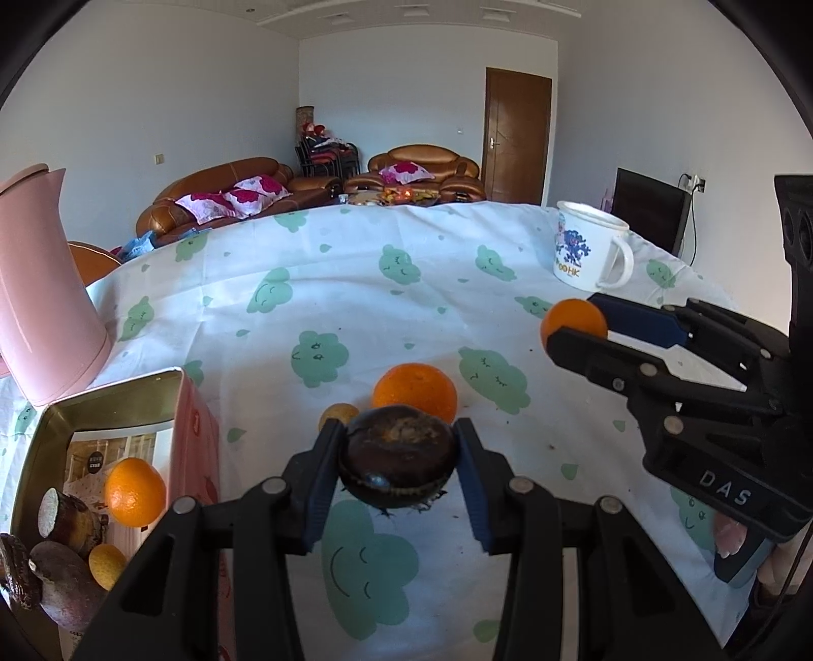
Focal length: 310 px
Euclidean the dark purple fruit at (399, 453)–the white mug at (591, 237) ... 33.6 centimeters.
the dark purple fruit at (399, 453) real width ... 3.7 centimeters.
